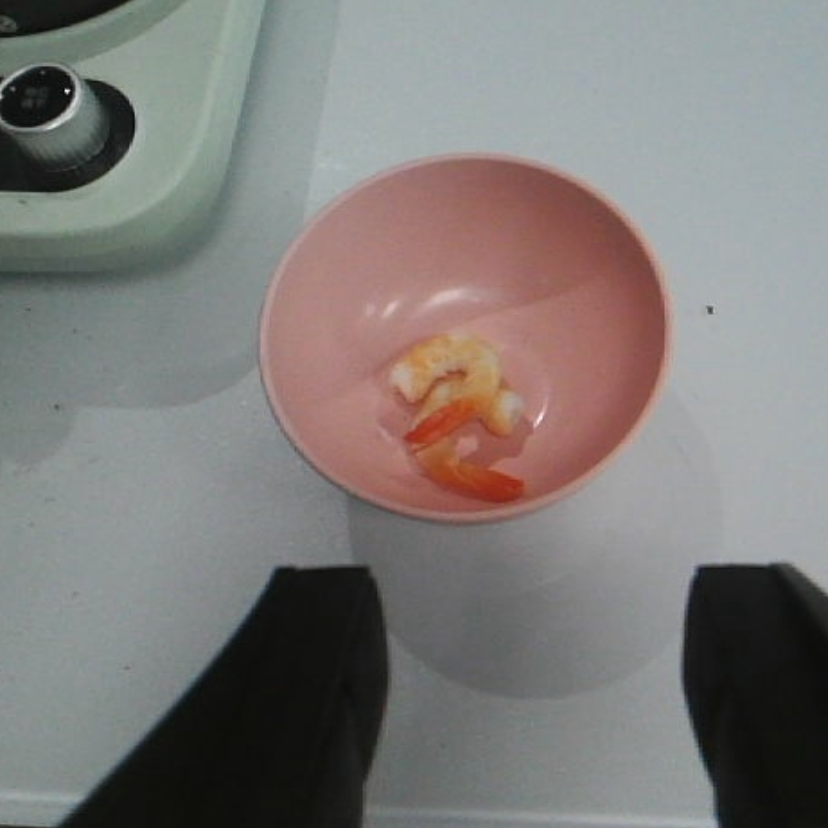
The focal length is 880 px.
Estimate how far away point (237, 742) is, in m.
0.08
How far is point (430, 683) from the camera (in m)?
0.30
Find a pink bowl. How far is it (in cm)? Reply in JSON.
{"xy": [496, 248], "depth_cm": 33.5}
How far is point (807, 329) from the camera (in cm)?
34.9
